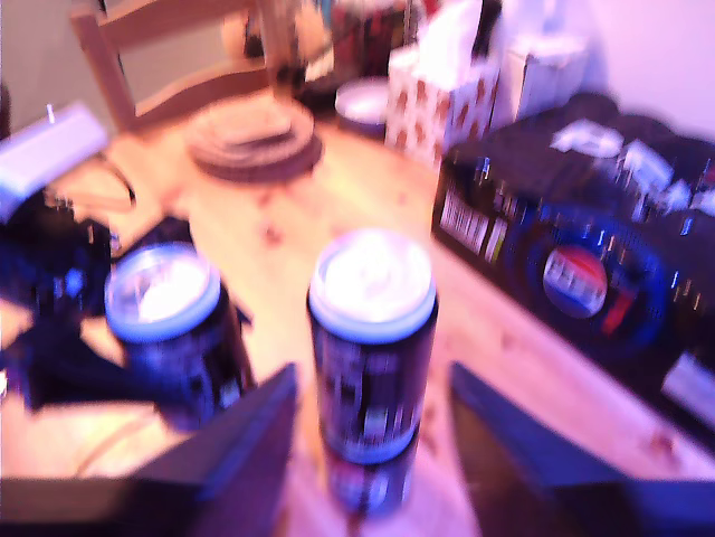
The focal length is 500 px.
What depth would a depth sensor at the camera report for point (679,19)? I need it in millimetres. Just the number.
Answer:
545
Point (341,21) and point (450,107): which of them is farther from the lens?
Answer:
point (341,21)
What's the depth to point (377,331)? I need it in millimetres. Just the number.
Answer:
220
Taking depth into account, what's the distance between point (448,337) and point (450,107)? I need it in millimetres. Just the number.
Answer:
301
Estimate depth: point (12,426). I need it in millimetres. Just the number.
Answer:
426
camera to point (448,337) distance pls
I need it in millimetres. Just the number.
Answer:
494
